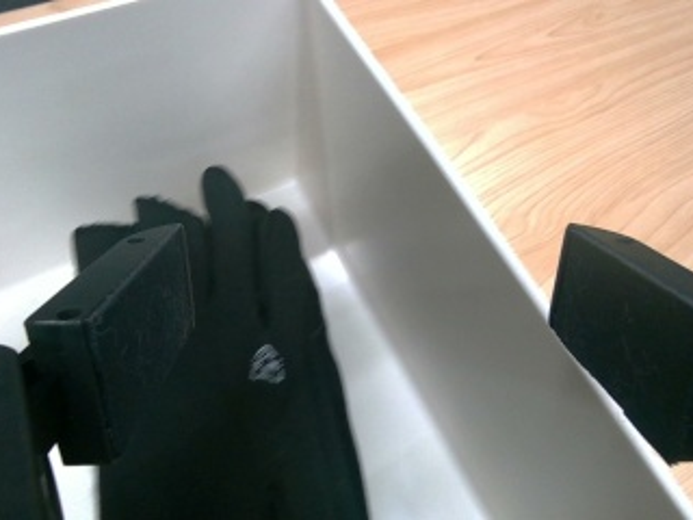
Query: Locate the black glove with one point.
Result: [252, 367]
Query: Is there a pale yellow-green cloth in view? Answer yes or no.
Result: No.
